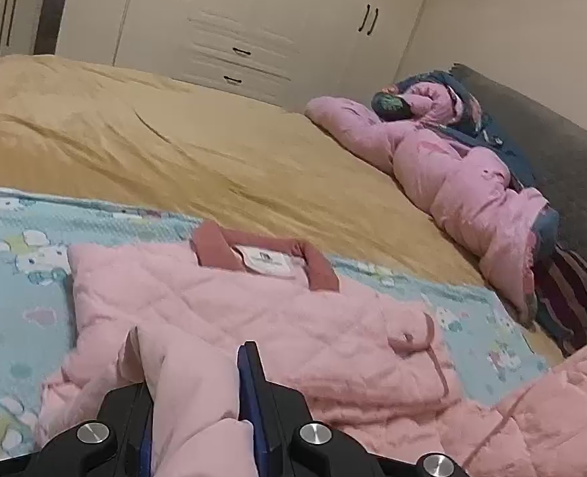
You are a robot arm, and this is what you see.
Depth to the surface at (340,295), please. [cm] No need to be exact. -> About 51 cm
Depth to the surface at (27,408), please. [cm] No need to be exact. -> About 28 cm
Depth to the surface at (439,253), please. [cm] No need to be exact. -> About 105 cm
